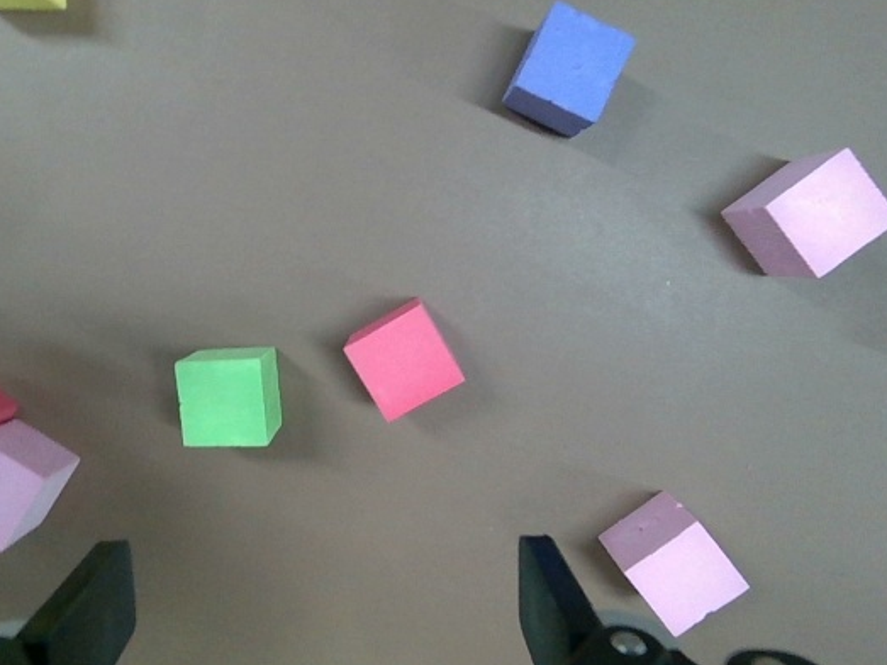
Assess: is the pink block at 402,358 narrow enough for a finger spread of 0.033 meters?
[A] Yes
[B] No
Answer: [B]
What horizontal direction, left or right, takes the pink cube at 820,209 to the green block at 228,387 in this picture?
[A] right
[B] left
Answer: [B]
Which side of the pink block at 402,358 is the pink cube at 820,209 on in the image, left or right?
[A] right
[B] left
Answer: [A]
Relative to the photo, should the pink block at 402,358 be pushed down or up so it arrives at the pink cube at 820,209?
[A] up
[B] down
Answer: [A]
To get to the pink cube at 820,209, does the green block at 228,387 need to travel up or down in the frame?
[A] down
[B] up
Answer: [B]
